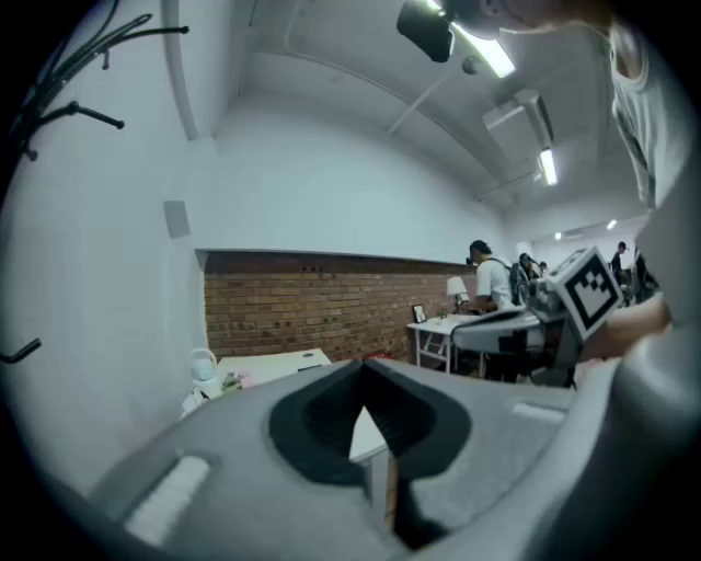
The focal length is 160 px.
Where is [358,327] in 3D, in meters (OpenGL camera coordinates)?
(0.029, -0.391, -1.317)

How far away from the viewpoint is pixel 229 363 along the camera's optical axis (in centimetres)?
66.9

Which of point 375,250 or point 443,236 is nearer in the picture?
point 375,250

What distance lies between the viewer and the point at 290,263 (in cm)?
113.3

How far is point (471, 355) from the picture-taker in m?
1.92

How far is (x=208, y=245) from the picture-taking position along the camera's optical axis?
773 mm

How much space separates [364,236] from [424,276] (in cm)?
88.1

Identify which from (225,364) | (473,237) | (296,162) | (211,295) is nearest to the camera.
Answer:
(225,364)

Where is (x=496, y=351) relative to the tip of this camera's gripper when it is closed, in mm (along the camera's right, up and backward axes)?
(150, -27, -33)

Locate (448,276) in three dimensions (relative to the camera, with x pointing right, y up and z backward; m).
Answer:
(1.189, 0.034, -1.944)

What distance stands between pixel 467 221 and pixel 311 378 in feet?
9.30

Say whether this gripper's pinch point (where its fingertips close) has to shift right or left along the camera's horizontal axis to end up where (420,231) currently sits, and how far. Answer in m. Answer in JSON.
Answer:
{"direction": "right", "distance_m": 0.649}

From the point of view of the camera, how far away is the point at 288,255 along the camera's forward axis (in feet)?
3.71

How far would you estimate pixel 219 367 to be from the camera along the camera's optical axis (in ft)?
1.97

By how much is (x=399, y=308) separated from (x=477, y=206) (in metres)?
2.56

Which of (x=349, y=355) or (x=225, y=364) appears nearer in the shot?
(x=225, y=364)

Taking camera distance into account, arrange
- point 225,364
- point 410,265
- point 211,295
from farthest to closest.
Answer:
point 410,265, point 211,295, point 225,364

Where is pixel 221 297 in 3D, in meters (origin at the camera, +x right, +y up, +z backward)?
(-0.867, -0.118, -0.901)

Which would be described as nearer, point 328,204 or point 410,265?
point 328,204

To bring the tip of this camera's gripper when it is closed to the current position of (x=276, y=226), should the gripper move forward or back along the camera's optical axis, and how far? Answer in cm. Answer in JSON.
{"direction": "forward", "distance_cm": 86.1}

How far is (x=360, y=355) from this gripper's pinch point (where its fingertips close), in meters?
1.32

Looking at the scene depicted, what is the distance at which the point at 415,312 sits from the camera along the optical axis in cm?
157.1

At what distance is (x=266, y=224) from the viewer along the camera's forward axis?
94.2cm

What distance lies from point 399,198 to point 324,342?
145.6cm

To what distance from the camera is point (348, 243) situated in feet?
3.93

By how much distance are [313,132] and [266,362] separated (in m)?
1.76

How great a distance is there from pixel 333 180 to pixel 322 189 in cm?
13.8
